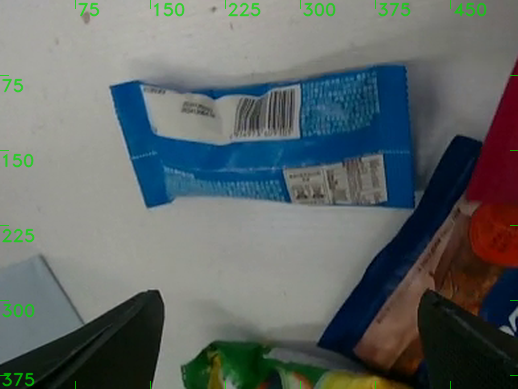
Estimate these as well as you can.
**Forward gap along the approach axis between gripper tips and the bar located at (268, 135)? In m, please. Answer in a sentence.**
For the fingertips to be even with the bar located at (268, 135), the arm must advance 0.091 m.

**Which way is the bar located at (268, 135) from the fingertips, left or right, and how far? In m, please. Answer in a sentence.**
Measured left/right from the fingertips, the bar located at (268, 135) sits 0.009 m left.

